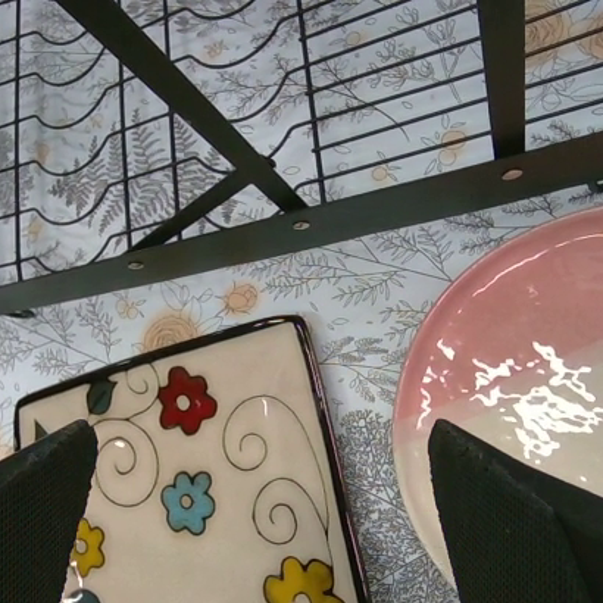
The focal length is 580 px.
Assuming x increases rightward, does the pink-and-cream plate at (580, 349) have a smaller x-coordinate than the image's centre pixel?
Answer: no
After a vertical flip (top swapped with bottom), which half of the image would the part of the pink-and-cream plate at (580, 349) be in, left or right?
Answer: right
